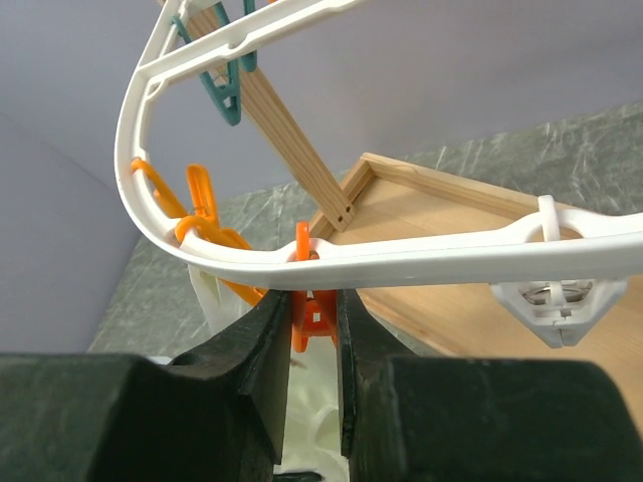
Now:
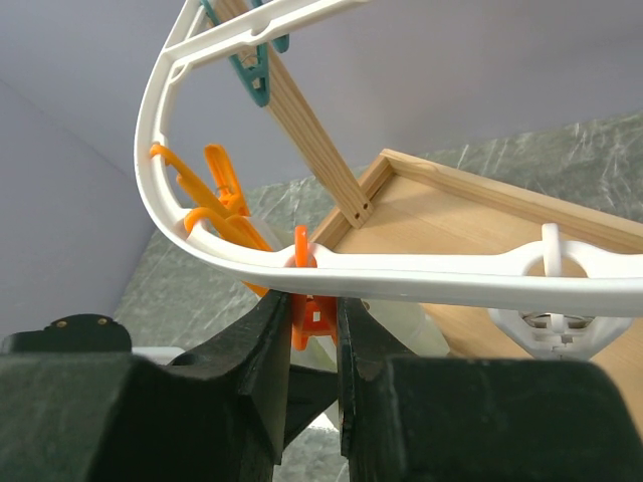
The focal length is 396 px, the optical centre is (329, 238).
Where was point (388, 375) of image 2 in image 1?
on the gripper
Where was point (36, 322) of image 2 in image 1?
[18, 339]
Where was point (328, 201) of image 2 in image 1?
[310, 205]
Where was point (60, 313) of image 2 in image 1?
[46, 328]
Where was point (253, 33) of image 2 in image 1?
[230, 47]
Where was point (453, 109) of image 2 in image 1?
[429, 113]
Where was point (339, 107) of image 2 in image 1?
[318, 114]
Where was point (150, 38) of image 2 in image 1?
[128, 50]
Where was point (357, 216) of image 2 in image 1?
[340, 219]
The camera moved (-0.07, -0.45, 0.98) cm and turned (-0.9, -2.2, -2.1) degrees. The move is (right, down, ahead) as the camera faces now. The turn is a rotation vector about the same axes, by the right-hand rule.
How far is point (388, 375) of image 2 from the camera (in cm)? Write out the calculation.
Match in image 1: it moves with the camera, so can't triangulate
Depth ≈ 3.4 cm
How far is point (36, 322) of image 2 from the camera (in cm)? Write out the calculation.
Match in image 1: (18, 339)
Lens distortion: small
Without the rotation = (18, 339) rotated by (0.9, 2.2, 2.1) degrees = (40, 319)
Shift in x = 40 − 36 = 4 px, too small to triangulate
Depth ≈ 78.1 cm
